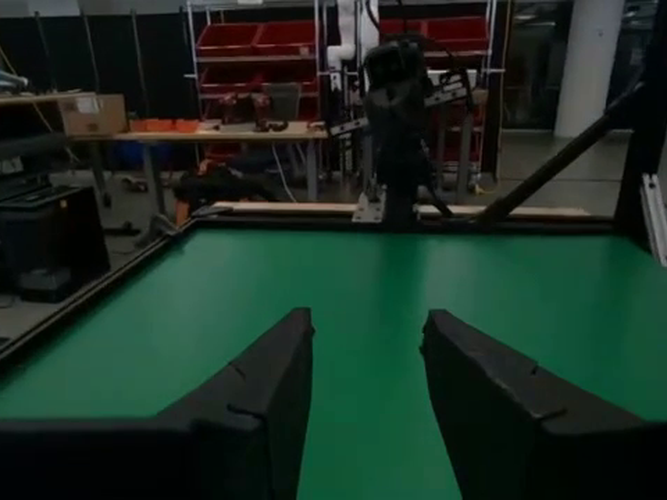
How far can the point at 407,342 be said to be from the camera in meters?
0.466

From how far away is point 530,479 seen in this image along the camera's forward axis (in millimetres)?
61

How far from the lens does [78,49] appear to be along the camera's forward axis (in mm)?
3792

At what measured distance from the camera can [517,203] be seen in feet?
2.476

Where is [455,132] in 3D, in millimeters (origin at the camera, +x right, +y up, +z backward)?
(868, 837, -3205)

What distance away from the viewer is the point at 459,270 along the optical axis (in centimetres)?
62.8

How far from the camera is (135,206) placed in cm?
362.2

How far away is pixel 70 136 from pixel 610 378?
9.883 ft

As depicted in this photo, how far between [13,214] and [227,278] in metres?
2.129

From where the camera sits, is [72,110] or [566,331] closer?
[566,331]

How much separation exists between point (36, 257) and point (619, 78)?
16.732ft

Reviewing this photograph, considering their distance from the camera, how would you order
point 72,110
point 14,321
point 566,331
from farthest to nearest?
point 72,110, point 14,321, point 566,331

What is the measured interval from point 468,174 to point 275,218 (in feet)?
8.783

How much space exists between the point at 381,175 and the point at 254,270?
26.2 centimetres

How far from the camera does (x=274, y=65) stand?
3.541 meters

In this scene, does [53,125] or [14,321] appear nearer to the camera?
[14,321]

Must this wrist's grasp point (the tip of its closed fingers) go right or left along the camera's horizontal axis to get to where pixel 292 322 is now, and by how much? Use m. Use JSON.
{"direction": "left", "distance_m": 0.020}

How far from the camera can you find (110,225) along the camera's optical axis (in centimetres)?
321.0

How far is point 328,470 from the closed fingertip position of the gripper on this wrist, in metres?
0.252

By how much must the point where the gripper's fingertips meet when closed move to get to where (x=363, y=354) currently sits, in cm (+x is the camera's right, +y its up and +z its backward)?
(1.9, -8.4, -33.9)

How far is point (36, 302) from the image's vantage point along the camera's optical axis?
2.355 metres

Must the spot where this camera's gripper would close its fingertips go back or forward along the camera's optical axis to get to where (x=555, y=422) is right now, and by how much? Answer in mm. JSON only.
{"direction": "back", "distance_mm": 53}

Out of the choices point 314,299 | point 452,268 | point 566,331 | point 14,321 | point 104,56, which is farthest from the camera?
point 104,56

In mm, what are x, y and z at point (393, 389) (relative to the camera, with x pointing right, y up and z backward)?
(54, -124, -399)

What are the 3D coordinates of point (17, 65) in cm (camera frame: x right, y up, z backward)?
(-275.3, 160.3, -392.3)

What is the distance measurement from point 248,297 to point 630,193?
0.612 m

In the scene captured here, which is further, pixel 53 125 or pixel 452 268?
pixel 53 125
